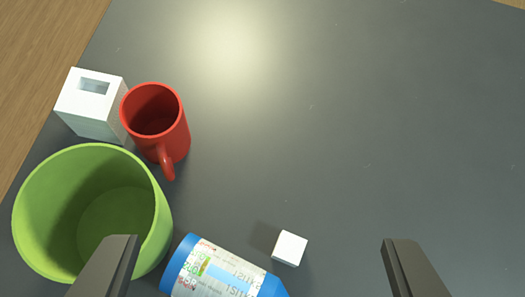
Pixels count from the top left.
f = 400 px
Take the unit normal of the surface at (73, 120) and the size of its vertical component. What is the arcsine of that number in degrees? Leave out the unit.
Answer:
0
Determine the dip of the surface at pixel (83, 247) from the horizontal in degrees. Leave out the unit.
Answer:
0
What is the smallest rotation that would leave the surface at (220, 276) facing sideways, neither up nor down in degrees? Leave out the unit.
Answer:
79
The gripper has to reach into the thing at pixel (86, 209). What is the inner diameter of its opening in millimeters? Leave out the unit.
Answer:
124
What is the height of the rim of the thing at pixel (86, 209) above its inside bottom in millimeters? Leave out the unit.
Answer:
133
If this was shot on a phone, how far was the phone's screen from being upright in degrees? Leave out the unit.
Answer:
70
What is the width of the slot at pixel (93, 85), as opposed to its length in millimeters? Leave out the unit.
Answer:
18
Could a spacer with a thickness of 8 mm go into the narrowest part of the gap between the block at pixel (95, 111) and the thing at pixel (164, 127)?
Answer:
Yes
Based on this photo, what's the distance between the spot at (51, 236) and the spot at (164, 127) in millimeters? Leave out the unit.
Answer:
190
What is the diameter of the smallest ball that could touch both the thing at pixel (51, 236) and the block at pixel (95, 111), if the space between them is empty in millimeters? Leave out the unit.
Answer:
49
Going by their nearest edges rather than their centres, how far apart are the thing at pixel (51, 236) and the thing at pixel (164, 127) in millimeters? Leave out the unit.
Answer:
12
